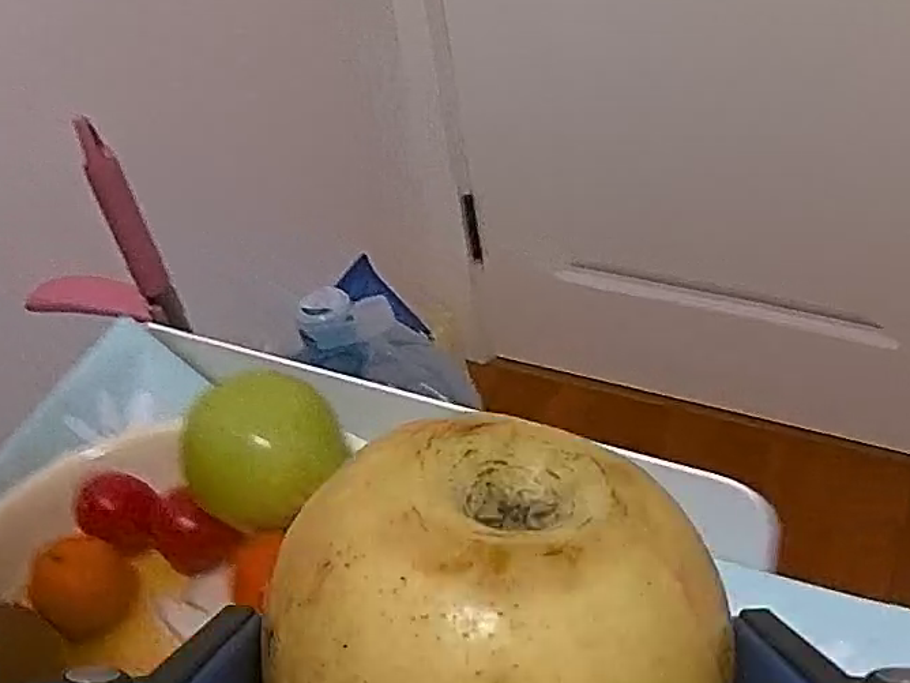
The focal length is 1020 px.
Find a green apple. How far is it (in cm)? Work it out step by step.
Position in the image: (259, 439)
Opposite edges: (203, 506), (309, 386)
Apparent size = sqrt((309 - 203)^2 + (506 - 386)^2) = 160 px
Real size: about 5.3 cm
Depth = focal length * real size / apparent size = 1020 * 5.3 / 160 = 33.8 cm
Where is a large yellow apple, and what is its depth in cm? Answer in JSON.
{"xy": [493, 612], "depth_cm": 11.0}
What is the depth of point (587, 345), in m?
1.54
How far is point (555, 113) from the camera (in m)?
1.30
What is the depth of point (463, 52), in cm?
130.8
